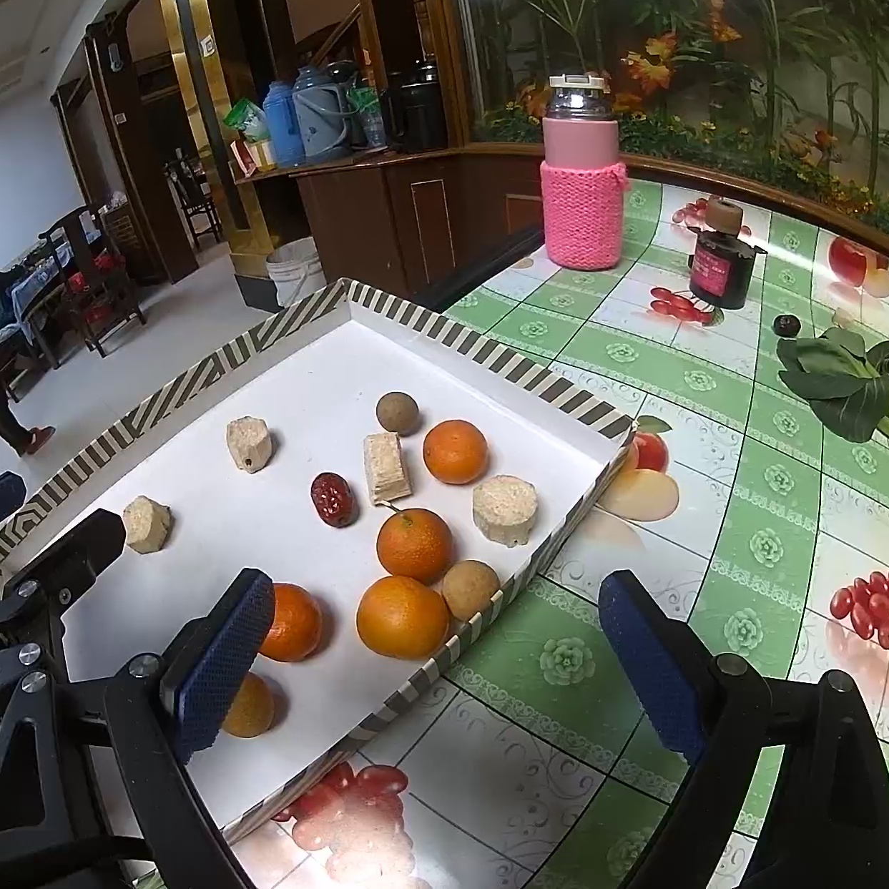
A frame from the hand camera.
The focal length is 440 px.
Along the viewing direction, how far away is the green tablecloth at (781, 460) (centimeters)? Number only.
20.0
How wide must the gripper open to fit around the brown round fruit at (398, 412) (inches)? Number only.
0.9
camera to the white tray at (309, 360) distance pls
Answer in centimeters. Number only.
29.3
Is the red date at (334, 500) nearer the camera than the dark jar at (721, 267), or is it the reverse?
red date
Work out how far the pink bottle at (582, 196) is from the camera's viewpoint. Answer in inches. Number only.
12.5
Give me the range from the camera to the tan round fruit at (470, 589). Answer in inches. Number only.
6.2
